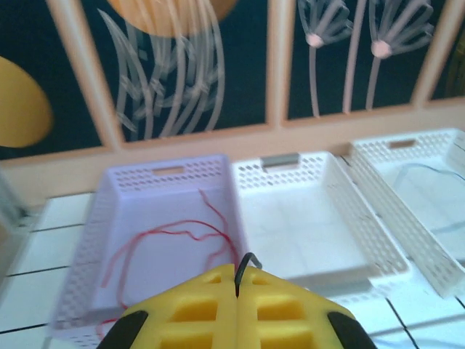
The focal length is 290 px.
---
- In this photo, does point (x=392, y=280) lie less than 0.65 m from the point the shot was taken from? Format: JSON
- {"value": true}
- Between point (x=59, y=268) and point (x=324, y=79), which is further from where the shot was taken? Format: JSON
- {"value": "point (x=324, y=79)"}
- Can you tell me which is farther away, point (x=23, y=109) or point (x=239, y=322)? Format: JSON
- {"value": "point (x=23, y=109)"}
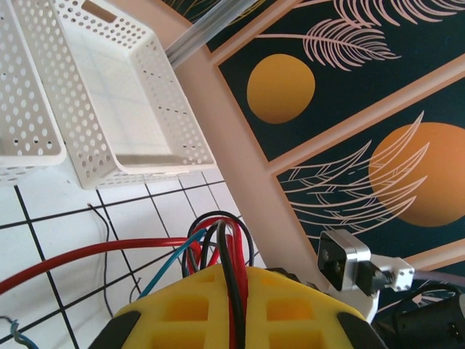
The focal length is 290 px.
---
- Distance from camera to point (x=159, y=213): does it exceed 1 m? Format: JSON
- {"value": false}
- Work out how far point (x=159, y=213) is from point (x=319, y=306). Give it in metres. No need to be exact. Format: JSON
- {"value_m": 0.45}
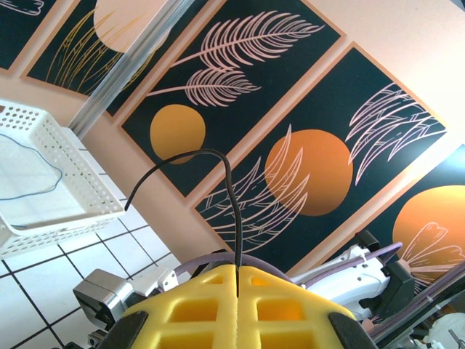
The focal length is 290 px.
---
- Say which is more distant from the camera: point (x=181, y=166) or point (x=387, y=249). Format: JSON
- {"value": "point (x=181, y=166)"}
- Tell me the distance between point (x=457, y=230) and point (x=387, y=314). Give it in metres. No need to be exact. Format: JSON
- {"value_m": 0.41}
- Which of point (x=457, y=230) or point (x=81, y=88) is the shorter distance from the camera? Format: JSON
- {"value": "point (x=457, y=230)"}
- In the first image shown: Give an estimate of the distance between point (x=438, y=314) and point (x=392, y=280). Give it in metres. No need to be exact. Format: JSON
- {"value_m": 0.12}
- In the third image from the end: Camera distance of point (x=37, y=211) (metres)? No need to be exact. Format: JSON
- {"value_m": 0.64}
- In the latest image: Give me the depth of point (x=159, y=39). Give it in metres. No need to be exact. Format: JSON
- {"value_m": 0.85}
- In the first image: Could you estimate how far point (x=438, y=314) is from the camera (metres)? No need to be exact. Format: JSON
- {"value_m": 0.41}
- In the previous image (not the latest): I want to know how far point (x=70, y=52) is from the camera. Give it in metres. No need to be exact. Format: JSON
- {"value_m": 0.37}
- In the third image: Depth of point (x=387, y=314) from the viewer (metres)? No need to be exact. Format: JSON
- {"value_m": 0.43}
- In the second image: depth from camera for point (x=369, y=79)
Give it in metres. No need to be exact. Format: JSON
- {"value_m": 0.66}
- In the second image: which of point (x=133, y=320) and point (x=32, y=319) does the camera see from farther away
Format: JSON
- {"value": "point (x=32, y=319)"}
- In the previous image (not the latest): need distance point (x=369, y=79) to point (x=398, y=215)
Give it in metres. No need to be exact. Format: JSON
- {"value_m": 0.32}
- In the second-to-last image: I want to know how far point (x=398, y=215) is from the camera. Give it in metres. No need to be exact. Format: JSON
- {"value_m": 0.66}
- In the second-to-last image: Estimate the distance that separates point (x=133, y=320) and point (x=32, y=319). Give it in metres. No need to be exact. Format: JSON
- {"value_m": 0.29}
